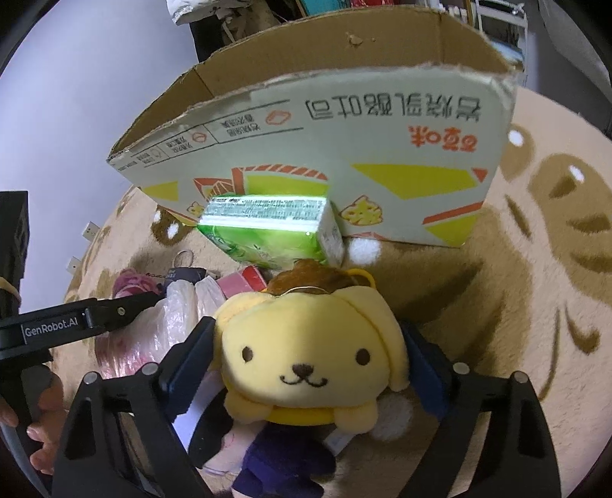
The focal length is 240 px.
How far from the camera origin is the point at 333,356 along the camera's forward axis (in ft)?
0.275

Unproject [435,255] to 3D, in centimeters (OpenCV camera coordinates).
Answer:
(7.9, 0.4, 13.0)

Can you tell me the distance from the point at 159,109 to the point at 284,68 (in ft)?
0.401

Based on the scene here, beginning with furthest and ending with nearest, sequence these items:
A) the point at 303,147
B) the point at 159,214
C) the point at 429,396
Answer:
the point at 159,214 → the point at 303,147 → the point at 429,396

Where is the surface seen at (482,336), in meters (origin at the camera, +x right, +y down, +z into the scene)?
(0.098, 0.048, 0.098)

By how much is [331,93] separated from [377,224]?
81mm

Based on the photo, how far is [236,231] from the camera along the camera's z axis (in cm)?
11.7

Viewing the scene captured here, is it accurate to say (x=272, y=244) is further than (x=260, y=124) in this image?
Yes

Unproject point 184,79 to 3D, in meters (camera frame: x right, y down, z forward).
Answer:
(-0.125, -0.175, 0.173)

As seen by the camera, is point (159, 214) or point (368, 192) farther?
point (159, 214)

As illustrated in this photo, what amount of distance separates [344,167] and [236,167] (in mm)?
54

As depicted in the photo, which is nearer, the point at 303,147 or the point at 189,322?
the point at 303,147

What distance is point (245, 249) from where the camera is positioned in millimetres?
126

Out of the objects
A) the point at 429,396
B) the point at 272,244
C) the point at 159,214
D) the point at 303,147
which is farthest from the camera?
the point at 159,214

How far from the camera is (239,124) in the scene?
0.082 m

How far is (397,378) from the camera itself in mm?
84

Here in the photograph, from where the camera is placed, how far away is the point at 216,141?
9.4cm

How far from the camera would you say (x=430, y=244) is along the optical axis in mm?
132

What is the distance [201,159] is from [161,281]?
5.74 inches

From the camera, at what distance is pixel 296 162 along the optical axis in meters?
0.098

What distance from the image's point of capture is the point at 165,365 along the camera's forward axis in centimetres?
6.9

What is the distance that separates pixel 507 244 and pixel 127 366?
0.252m
